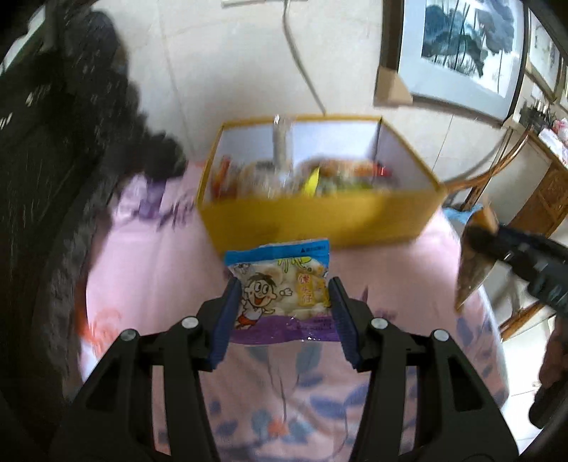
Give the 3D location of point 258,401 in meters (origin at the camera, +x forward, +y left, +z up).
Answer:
(0.192, 0.029, -0.204)

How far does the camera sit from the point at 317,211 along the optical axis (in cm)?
24.7

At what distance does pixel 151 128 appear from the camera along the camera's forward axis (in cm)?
42.6

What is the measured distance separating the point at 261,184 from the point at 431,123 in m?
0.600

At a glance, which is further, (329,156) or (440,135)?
(440,135)

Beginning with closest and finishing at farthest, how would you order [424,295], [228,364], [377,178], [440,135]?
1. [228,364]
2. [424,295]
3. [377,178]
4. [440,135]

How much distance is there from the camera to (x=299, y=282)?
12.0cm

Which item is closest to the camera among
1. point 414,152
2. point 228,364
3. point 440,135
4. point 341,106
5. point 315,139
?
point 228,364

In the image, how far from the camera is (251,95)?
1.379 ft

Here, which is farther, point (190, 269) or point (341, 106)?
point (341, 106)

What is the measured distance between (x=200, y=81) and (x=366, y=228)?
0.439 meters

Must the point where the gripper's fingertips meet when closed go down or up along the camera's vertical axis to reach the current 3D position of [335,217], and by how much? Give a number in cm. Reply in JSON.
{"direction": "up", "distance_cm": 4.5}

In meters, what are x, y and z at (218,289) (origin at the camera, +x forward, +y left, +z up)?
(0.289, 0.092, -0.089)

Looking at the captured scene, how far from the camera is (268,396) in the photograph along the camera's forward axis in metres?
0.197

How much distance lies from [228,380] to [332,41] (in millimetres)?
620

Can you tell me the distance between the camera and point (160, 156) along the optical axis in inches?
16.04

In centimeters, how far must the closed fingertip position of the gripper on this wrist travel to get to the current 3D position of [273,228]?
13.9

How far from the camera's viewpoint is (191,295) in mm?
283

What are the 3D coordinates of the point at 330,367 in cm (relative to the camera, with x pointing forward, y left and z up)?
(21.8, -5.6, -16.9)

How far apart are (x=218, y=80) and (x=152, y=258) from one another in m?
0.382

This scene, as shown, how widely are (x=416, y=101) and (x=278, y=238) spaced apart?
508mm

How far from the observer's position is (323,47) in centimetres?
34.5

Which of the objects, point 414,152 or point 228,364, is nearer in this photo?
point 228,364

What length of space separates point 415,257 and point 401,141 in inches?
7.80

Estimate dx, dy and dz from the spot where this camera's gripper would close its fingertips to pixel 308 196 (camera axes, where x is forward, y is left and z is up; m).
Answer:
(0.098, -0.026, 0.066)

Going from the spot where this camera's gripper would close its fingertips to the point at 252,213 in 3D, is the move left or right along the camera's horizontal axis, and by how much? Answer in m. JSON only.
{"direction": "left", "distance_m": 0.035}

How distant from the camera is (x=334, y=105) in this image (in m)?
0.463
